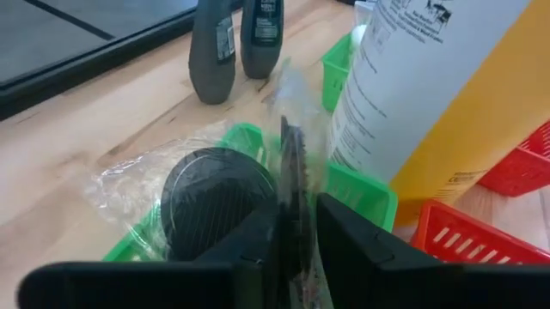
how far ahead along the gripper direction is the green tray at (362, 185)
61 mm.

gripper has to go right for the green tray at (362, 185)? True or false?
True.

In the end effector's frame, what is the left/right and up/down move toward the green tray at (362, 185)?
Right by 43 mm and down by 21 mm.

